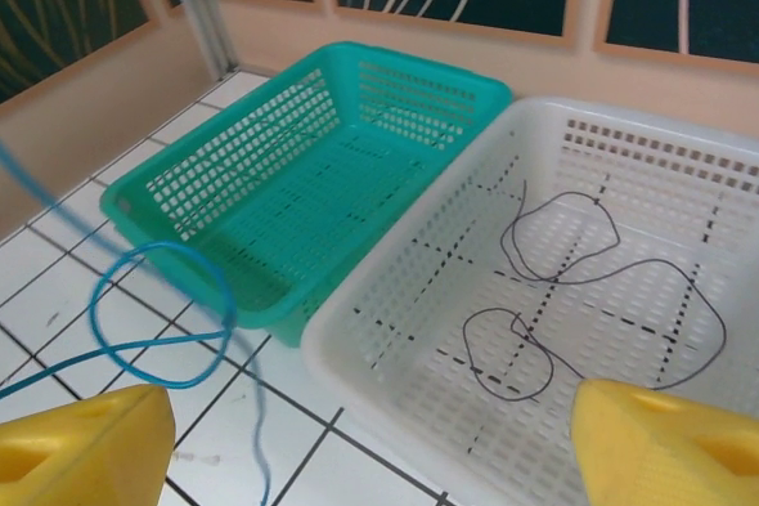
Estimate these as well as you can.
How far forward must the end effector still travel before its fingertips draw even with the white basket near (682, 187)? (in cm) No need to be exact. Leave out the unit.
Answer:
34
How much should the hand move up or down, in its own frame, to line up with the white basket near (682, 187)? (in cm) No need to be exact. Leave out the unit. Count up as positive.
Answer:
-10
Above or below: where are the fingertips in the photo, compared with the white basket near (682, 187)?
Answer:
below
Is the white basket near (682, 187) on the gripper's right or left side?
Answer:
right
